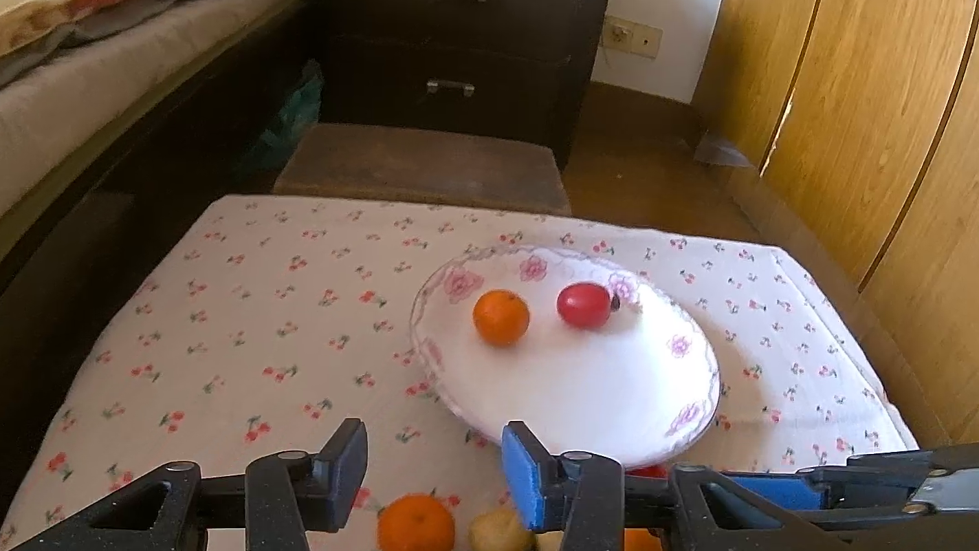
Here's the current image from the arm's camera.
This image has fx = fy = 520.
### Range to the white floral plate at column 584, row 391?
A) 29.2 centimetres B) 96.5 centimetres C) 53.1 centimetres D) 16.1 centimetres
A

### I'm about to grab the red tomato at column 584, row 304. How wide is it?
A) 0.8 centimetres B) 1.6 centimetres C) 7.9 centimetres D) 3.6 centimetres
D

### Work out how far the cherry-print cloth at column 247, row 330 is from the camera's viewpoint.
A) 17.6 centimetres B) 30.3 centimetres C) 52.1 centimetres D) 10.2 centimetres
B

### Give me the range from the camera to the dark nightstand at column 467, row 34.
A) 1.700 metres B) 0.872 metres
B

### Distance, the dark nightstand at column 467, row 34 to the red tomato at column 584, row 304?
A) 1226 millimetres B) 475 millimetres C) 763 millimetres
C

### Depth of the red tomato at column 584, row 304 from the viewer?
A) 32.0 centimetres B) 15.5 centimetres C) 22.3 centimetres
A

